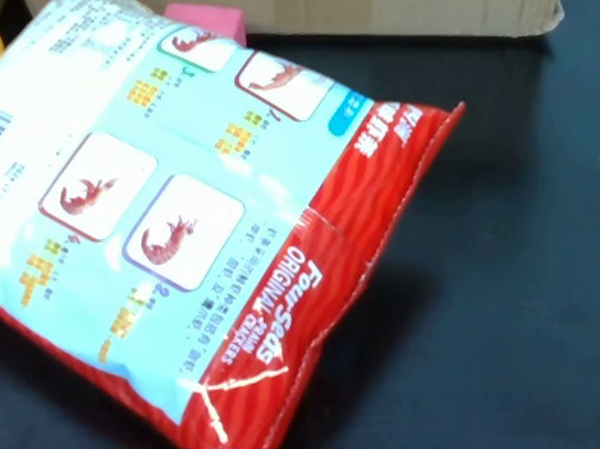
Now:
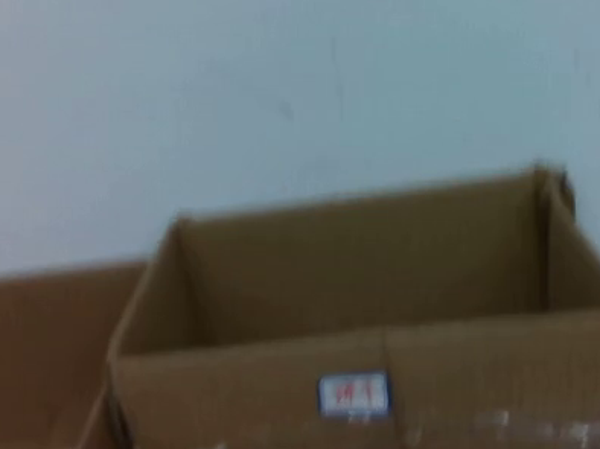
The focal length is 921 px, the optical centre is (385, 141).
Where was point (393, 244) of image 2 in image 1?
out of view
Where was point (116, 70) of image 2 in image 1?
out of view
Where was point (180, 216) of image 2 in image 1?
out of view
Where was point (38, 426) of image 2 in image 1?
out of view
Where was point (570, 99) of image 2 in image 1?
out of view
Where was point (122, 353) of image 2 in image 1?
out of view
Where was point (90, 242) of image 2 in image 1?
out of view
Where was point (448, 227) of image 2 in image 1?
out of view
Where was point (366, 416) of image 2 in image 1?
out of view
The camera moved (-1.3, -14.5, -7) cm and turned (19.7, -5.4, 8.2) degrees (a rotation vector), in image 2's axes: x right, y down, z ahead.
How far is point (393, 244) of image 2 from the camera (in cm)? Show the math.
Same point in image 1: out of view, so can't triangulate
Depth ≈ 65.5 cm
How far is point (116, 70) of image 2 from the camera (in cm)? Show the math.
Same point in image 1: out of view, so can't triangulate
Depth ≈ 64.2 cm
